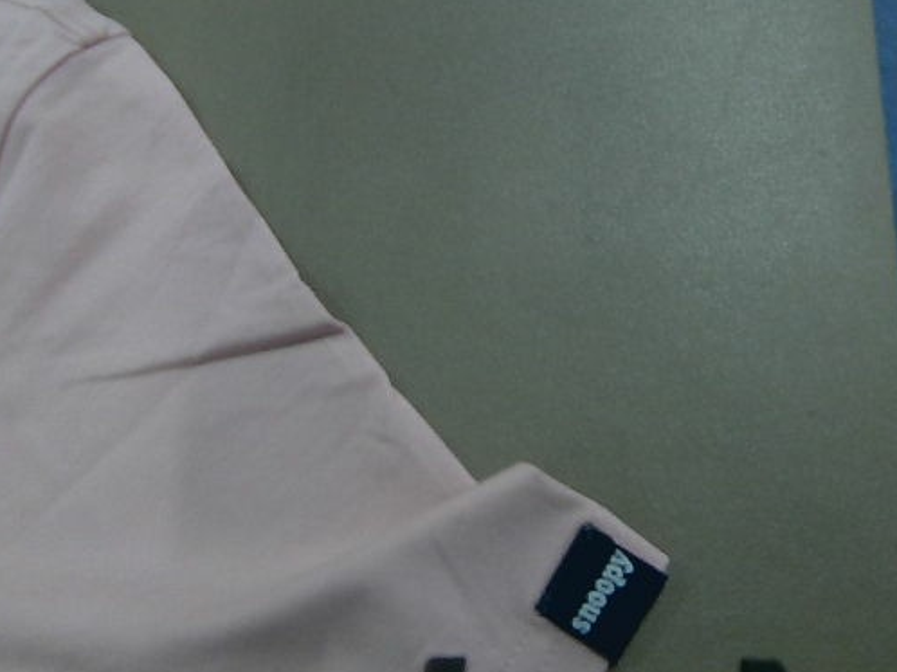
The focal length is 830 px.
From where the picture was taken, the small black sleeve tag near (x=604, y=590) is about 0.173 m away.
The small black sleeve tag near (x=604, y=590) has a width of 0.020 m.
